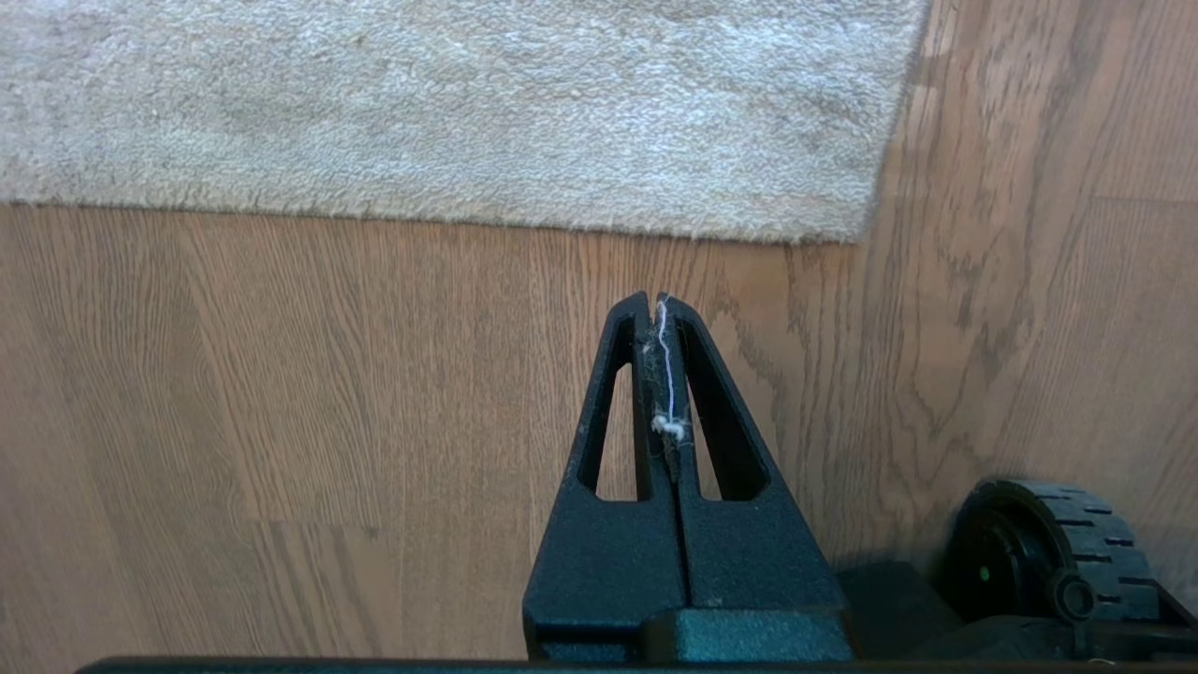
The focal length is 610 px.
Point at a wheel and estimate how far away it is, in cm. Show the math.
Pixel: (1042, 555)
Edge pixels: (947, 550), (1140, 552)
Size in pixels = √((1140 − 947)² + (552 − 550)²) = 193 px
True size ≈ 14.1 cm
Distance = focal length × true size ÷ size in pixels = 610 × 14.1 ÷ 193 = 44.6 cm
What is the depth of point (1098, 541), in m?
0.40
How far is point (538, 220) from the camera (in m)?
0.41
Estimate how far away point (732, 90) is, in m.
0.38
